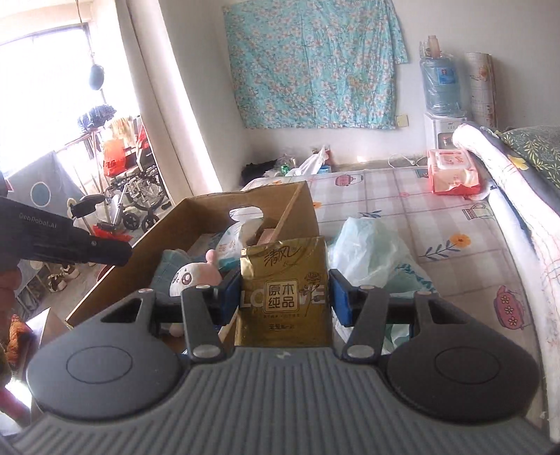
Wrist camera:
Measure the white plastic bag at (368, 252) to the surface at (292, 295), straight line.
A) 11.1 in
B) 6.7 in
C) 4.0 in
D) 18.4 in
B)

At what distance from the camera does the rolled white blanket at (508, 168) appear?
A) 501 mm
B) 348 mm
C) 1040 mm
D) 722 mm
B)

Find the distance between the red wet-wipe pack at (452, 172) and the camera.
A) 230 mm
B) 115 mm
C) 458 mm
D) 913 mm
C)

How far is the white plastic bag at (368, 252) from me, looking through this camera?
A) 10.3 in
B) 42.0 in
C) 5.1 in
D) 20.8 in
A)

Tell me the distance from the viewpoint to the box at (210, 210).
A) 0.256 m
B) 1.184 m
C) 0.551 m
C)

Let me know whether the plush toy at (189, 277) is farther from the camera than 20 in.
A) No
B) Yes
A)

